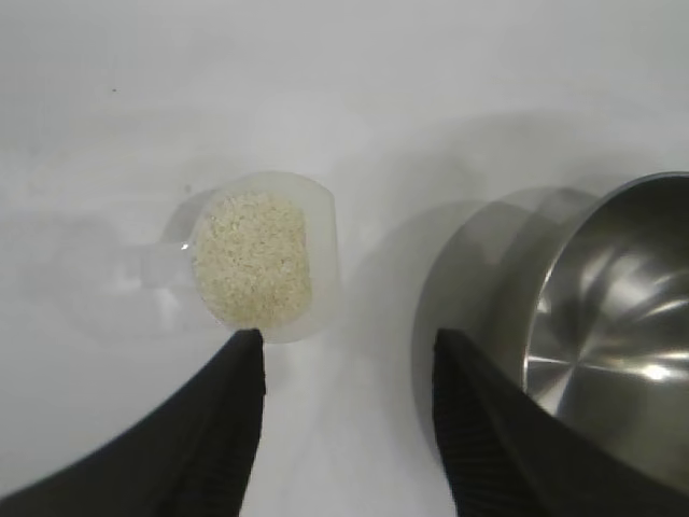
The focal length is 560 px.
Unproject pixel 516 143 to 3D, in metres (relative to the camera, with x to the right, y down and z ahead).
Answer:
(0.107, -0.065, 0.363)

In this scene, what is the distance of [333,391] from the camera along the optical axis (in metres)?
0.301

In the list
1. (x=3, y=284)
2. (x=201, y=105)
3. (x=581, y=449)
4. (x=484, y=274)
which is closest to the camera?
(x=581, y=449)

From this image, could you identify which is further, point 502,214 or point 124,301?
point 502,214

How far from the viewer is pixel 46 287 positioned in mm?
259

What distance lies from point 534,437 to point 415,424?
248 millimetres

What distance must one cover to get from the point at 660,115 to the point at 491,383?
39.3 cm

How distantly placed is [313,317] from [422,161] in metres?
0.121

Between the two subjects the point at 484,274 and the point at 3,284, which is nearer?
the point at 3,284

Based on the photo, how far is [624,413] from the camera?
13.58 inches

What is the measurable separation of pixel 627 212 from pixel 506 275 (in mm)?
76

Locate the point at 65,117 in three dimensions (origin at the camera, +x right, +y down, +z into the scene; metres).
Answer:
(-0.138, -0.061, 0.270)

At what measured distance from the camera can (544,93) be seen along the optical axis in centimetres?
37.5

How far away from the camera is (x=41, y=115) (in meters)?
0.266

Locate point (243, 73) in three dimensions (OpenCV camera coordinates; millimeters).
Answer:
(-58, -93, 303)

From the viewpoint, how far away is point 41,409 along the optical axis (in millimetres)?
253

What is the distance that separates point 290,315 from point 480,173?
0.566ft

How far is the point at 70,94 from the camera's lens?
27.2cm

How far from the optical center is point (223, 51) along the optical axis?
30.0 cm

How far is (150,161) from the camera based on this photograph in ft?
0.923

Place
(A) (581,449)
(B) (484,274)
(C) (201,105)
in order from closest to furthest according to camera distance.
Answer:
(A) (581,449)
(C) (201,105)
(B) (484,274)

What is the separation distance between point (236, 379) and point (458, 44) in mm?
312

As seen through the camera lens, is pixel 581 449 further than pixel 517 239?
No
